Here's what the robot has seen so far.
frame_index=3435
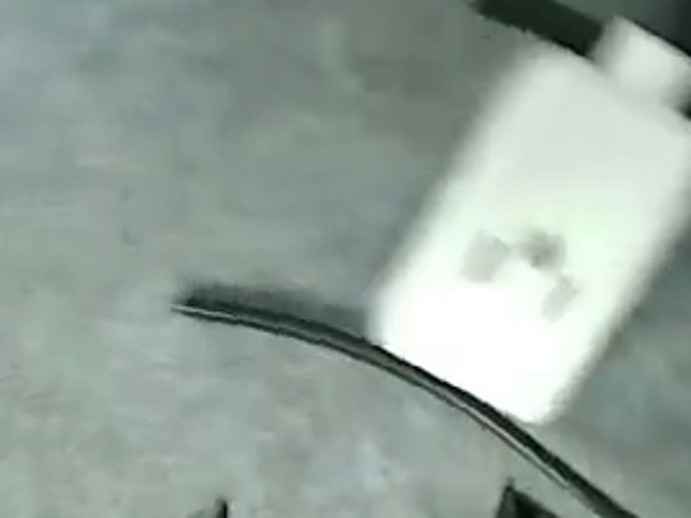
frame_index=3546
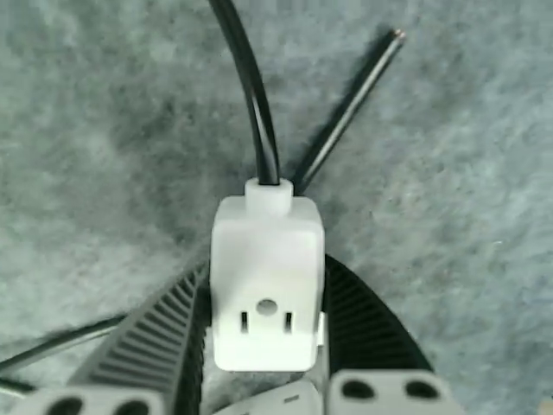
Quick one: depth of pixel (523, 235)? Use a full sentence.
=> Seen from the camera, pixel (523, 235) lies at a depth of 13.9 cm.
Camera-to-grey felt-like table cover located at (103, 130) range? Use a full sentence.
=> The distance between the camera and the grey felt-like table cover located at (103, 130) comes out to 10.4 cm.
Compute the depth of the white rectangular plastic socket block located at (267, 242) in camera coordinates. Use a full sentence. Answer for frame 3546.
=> The depth at the white rectangular plastic socket block located at (267, 242) is 10.2 cm.
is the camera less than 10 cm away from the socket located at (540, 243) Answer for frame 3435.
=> Nope.
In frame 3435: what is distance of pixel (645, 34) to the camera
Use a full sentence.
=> The distance between the camera and pixel (645, 34) comes out to 16.4 cm.
